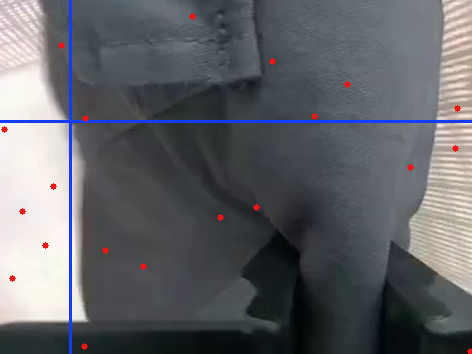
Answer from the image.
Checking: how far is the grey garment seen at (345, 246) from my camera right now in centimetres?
7.5
